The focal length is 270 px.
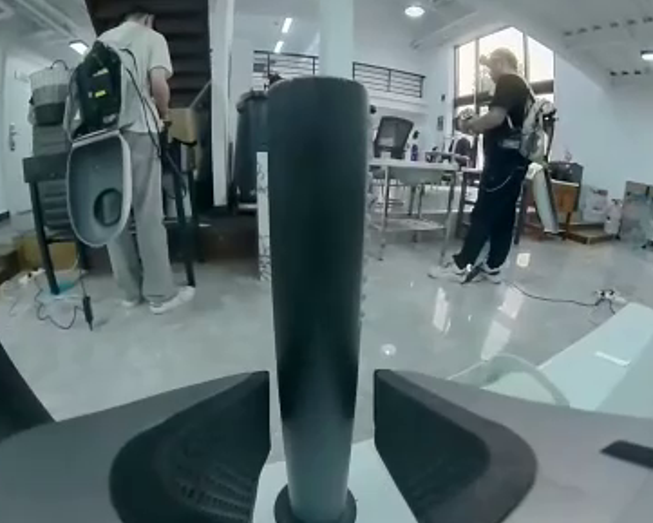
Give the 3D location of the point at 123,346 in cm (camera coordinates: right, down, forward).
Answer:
(-101.0, 44.6, 117.0)

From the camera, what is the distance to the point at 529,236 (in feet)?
11.071

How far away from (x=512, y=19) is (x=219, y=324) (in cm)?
474.7

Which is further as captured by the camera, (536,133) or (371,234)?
(371,234)

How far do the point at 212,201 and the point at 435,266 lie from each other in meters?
2.092

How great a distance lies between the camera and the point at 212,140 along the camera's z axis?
7.048ft

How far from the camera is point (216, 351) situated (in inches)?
48.22

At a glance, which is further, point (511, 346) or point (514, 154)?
point (514, 154)

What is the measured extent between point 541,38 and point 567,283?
3660 mm

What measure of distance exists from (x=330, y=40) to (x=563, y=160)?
573.2 cm

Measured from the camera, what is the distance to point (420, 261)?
7.928 feet

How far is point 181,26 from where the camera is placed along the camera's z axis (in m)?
2.259

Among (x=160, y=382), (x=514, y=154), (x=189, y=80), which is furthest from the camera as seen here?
(x=189, y=80)

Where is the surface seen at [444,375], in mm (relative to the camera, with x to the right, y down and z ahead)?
(508, 502, 1106)

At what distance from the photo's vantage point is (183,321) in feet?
4.689

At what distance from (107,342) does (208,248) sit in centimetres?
125.2

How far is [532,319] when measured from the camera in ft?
4.889

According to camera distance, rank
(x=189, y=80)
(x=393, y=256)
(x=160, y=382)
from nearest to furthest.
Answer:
(x=160, y=382) → (x=393, y=256) → (x=189, y=80)

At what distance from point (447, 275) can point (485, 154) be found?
37.53 inches

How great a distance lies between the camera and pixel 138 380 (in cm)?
99.0

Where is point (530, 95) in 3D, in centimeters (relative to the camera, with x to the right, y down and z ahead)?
(133.4, -105.0, 133.6)

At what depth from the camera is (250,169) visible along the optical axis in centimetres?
228.1
